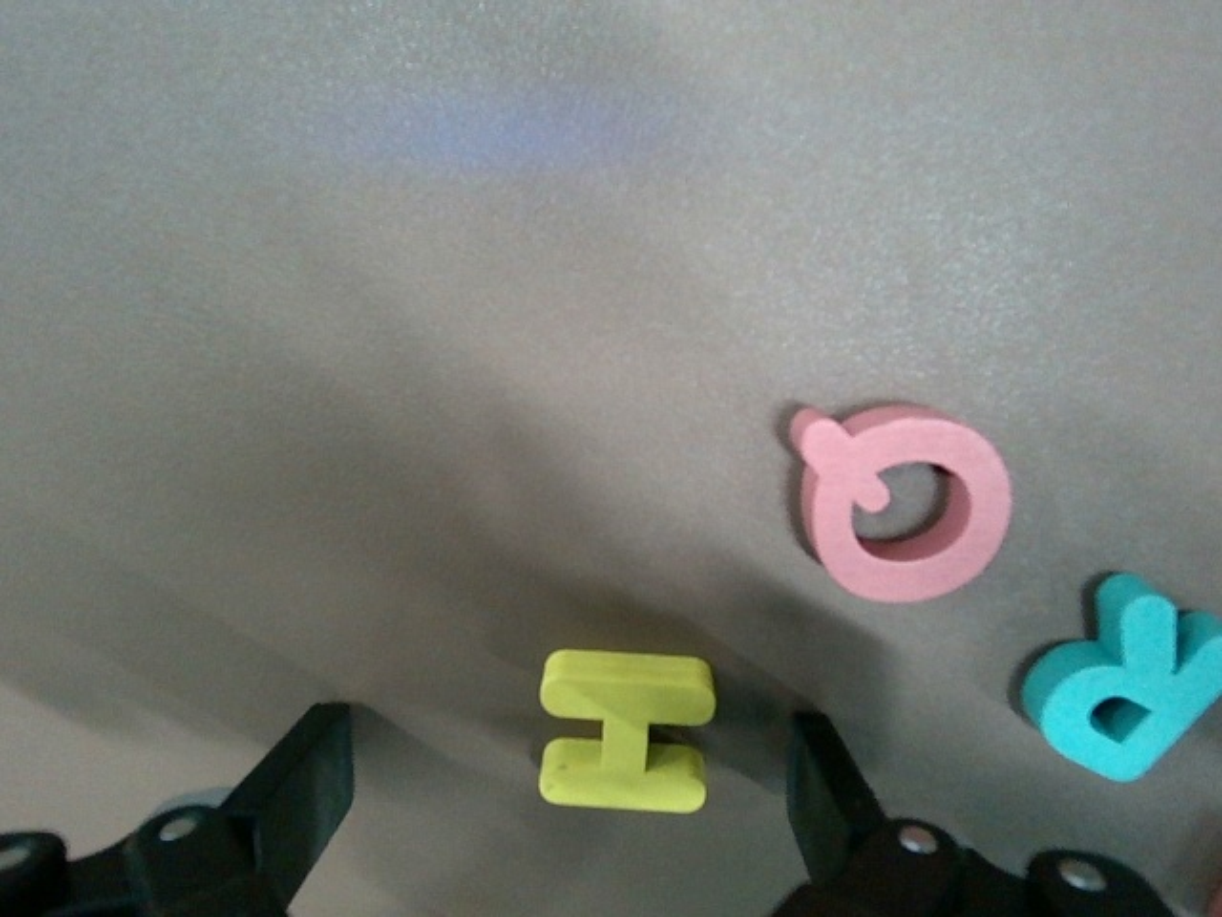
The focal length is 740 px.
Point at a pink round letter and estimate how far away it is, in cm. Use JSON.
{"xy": [927, 564], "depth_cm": 12.2}
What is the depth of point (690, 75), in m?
0.11
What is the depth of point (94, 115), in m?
0.11
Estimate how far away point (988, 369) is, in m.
0.12
